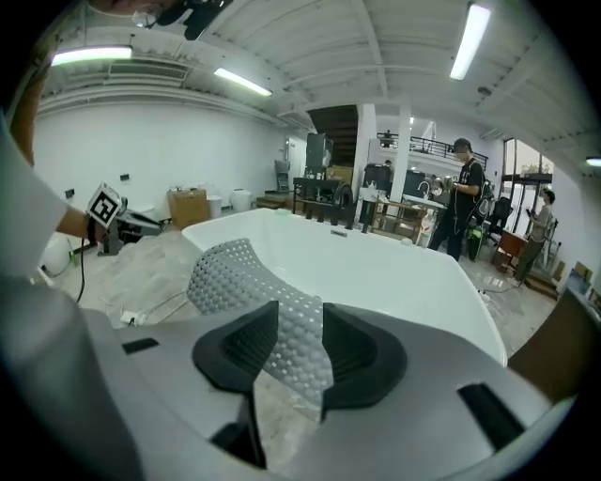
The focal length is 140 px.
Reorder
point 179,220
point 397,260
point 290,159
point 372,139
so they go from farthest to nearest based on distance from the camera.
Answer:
point 290,159 → point 372,139 → point 179,220 → point 397,260

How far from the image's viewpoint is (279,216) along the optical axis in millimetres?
1103

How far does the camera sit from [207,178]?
2.732 metres

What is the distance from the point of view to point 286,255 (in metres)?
1.100

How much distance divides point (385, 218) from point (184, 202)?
322.2 centimetres

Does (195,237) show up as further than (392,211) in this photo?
No

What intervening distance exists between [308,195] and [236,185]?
190.2 cm

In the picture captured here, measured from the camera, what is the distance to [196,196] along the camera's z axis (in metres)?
2.067

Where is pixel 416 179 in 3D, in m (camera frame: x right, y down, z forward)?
(2.152, -1.031, 2.105)

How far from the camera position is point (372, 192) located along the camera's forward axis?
216.3 cm

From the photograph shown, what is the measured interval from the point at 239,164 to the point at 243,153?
32.5cm

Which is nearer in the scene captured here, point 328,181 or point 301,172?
point 328,181

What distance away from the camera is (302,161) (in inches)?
207.82

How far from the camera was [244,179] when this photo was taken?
3.549 m

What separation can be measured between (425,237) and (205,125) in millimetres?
3995

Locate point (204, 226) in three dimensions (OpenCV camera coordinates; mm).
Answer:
(-619, -54, 805)

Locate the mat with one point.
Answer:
[235,277]

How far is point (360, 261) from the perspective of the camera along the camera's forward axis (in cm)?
83.6
